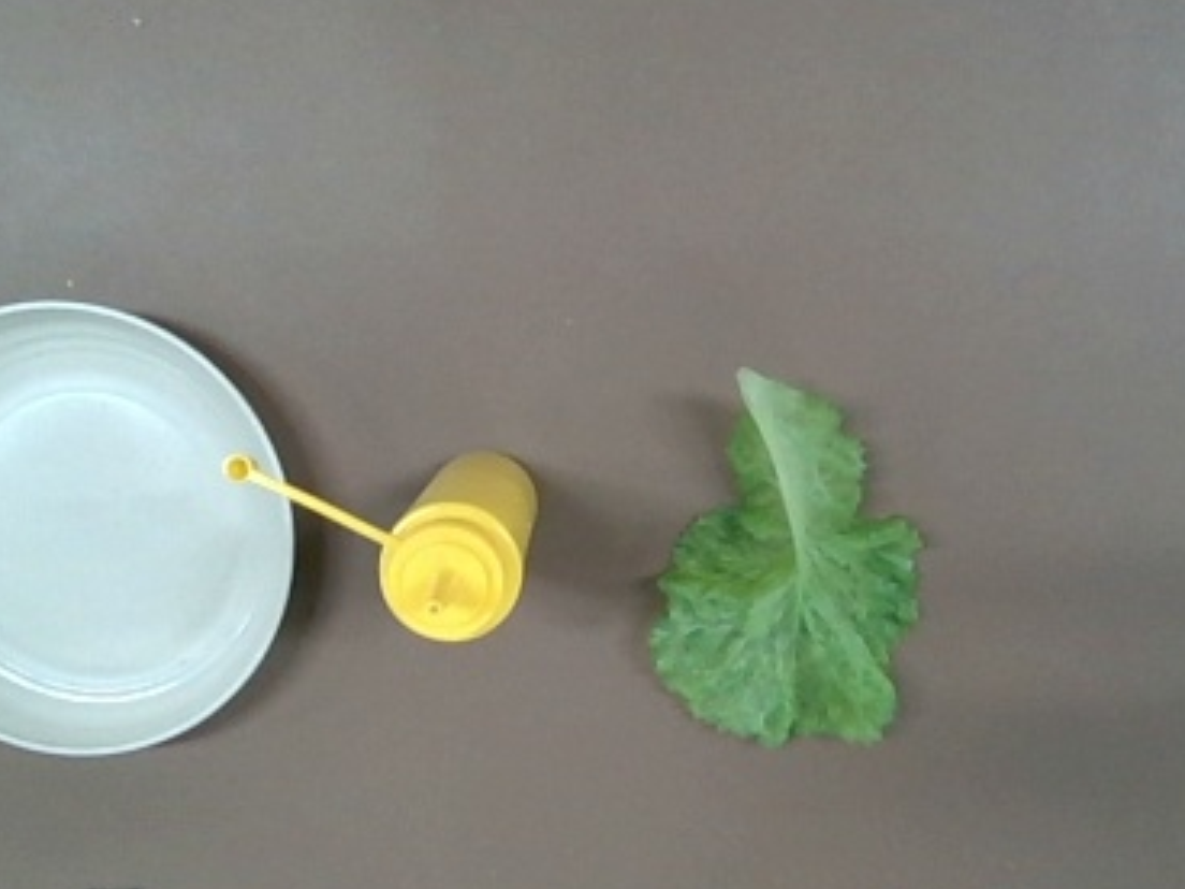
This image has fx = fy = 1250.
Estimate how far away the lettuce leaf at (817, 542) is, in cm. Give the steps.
Real size ≈ 13.9 cm
Edges: (743, 736), (858, 438)
Size in the image = sqrt((858 - 743)^2 + (736 - 438)^2) = 319 px
Distance = focal length * real size / size in the image = 1250 * 13.9 / 319 = 54.5 cm
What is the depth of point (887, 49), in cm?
52.1
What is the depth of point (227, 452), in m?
0.54
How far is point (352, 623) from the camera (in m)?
0.56
